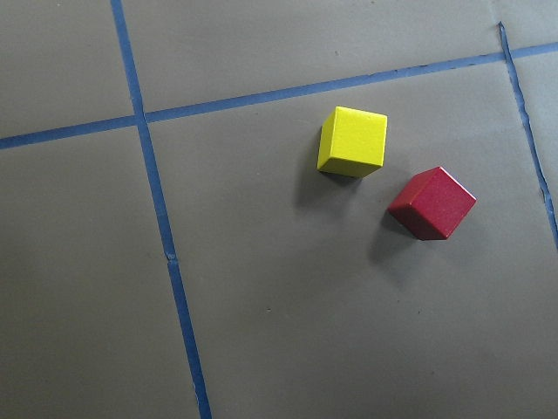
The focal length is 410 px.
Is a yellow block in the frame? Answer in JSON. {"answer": true}
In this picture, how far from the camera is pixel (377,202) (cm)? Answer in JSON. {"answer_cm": 41.1}
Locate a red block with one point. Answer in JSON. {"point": [433, 203]}
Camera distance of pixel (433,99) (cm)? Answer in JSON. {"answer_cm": 43.1}
